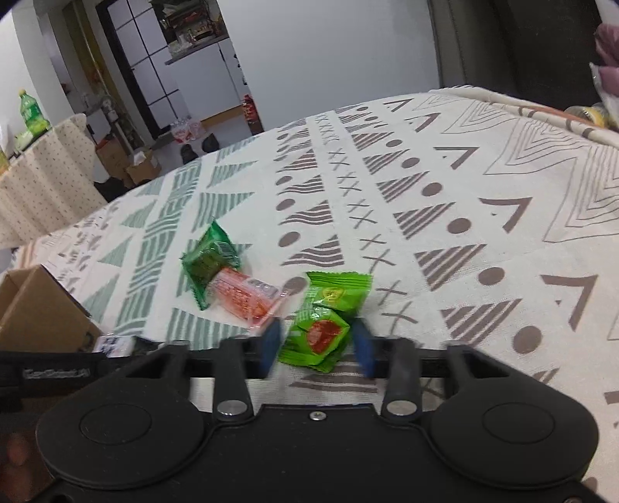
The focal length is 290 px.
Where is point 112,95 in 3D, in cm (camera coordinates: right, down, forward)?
(-222.9, -172.1, 218.6)

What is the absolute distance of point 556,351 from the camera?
10.4cm

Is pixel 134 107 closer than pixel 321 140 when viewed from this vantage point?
No

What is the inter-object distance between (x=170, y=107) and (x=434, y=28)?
9.003 feet

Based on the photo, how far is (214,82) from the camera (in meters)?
2.08

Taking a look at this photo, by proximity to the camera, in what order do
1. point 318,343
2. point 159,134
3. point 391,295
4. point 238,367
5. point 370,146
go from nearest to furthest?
1. point 238,367
2. point 318,343
3. point 391,295
4. point 370,146
5. point 159,134

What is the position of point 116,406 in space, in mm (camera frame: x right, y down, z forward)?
(-46, 35, 47)

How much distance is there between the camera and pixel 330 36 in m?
1.02

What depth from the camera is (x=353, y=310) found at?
143 mm

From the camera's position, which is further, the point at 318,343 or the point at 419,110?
the point at 419,110

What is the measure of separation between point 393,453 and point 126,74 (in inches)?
139.83

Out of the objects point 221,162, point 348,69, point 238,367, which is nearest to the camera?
point 238,367

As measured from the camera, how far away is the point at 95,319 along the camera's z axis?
0.24 metres

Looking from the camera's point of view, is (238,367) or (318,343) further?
(318,343)

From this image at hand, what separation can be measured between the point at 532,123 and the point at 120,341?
1.307 ft

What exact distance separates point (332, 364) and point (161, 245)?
0.24 m

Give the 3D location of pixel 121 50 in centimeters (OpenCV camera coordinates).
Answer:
(-209.8, -217.3, 194.0)

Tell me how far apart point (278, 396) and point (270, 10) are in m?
1.37

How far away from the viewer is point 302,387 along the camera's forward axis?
0.14 m

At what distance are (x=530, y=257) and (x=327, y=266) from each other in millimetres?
139

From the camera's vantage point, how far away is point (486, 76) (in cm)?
34.8

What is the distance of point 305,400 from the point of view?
0.453 feet

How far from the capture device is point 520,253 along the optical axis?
152 mm
